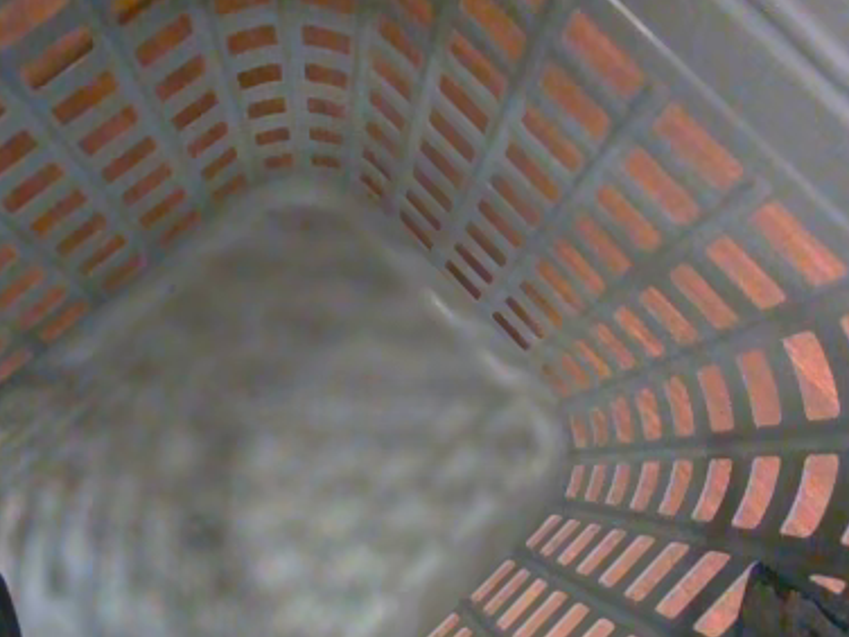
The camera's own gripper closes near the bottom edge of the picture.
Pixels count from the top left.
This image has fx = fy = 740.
Which direction along the image's vertical axis must the gripper shift to point at the grey basket @ [766, 242]?
Answer:
The gripper, to aim squarely at the grey basket @ [766, 242], must move in the image up.
Left or right of the claw is the grey basket @ [766, 242]?
Answer:
Compared with the jaws, the grey basket @ [766, 242] is off to the right.
Advance the TCP 8 in along its approach direction: would it remain short of the grey basket @ [766, 242]?
Answer:
no
